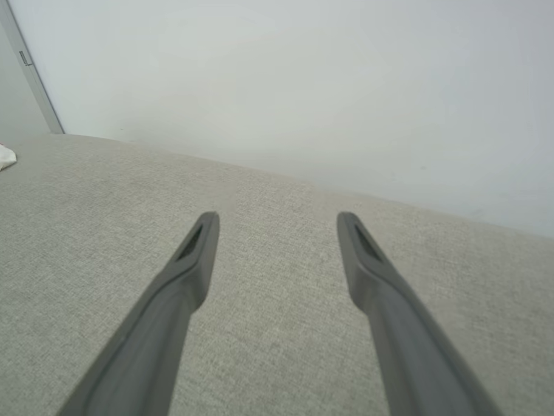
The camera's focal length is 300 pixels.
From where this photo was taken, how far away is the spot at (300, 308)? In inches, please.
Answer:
7.6 inches
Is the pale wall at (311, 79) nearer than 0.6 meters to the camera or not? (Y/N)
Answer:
Y
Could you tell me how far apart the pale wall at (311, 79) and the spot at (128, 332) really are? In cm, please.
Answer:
45.5 centimeters
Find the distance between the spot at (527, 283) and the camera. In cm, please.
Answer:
21.1 centimeters
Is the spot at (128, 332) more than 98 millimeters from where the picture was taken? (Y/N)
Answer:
N
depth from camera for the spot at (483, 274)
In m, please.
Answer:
0.219 meters
